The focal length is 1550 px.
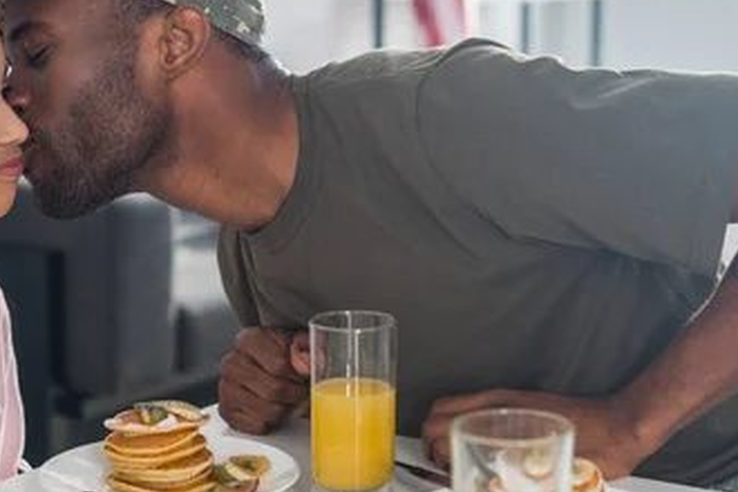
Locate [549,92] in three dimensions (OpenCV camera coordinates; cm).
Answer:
(17, -14, 144)

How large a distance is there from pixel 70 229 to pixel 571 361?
5.77 feet

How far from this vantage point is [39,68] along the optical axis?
1592 millimetres

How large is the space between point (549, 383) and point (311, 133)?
1.12ft

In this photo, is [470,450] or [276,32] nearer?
[470,450]

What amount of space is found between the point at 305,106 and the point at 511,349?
0.32m

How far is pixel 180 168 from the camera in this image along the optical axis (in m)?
1.63

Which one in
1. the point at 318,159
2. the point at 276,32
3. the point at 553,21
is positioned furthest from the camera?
the point at 553,21

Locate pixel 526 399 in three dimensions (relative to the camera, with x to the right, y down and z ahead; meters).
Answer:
(0.14, 0.13, 1.38)

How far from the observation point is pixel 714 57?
19.6 ft

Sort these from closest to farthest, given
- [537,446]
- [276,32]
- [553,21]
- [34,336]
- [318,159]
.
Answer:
[537,446] → [318,159] → [34,336] → [276,32] → [553,21]

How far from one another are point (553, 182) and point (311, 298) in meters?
0.29

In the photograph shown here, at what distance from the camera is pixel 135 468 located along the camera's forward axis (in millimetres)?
1284

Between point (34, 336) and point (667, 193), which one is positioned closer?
point (667, 193)

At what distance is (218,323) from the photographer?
3408 millimetres

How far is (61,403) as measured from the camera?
321 cm

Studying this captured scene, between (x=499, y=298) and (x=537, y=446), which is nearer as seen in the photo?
(x=537, y=446)

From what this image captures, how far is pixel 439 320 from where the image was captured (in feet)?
4.99

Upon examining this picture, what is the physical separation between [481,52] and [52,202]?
47cm

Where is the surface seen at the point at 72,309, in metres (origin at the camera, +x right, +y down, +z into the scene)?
(-0.61, 0.13, 3.15)

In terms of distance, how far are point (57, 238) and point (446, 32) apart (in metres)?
2.22

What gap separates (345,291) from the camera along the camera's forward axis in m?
1.54

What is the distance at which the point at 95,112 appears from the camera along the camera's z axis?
1.58m
